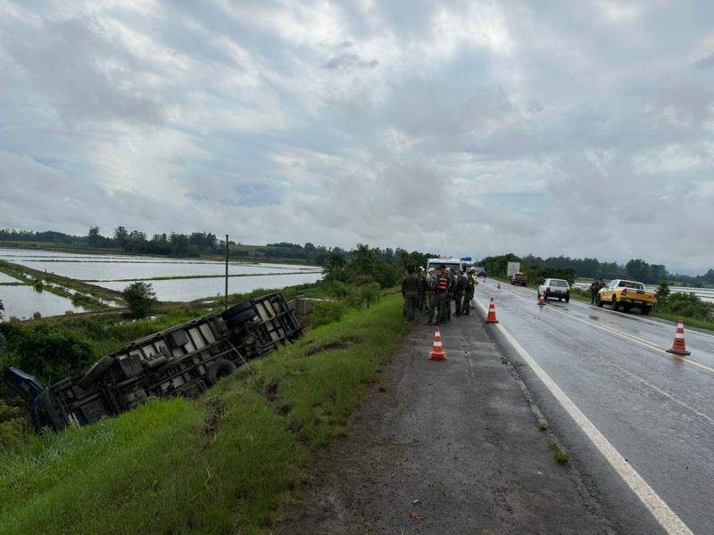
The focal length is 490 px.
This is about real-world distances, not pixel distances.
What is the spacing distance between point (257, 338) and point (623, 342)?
35.9ft

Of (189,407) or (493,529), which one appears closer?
(493,529)

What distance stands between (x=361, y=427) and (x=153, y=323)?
2689 centimetres

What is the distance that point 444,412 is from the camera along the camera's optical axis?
21.1 ft

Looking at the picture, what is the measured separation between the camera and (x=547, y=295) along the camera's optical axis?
32.2 meters

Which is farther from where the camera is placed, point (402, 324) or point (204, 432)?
point (402, 324)

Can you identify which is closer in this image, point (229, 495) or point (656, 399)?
point (229, 495)

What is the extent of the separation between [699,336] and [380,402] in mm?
14943

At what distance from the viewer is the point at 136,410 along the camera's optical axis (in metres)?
9.04

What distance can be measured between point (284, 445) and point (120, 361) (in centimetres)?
948

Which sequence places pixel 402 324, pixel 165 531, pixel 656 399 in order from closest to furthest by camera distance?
pixel 165 531, pixel 656 399, pixel 402 324

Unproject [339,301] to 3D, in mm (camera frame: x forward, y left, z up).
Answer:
(32656, 1156, -2283)

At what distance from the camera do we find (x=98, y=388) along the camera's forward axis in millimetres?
12750

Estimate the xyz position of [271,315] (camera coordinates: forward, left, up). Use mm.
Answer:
(17641, 3059, -1714)

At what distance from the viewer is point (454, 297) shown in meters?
19.1

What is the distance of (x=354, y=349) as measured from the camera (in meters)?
10.1

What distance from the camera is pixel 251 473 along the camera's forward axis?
427cm

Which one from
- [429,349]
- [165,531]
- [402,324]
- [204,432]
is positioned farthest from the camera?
[402,324]

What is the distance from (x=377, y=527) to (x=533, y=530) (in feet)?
3.73

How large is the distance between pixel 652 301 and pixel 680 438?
22526 mm

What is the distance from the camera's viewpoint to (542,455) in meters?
5.04

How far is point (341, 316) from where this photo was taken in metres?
24.6

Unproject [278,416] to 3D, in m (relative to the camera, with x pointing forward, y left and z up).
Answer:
(5.80, 0.93, -1.76)
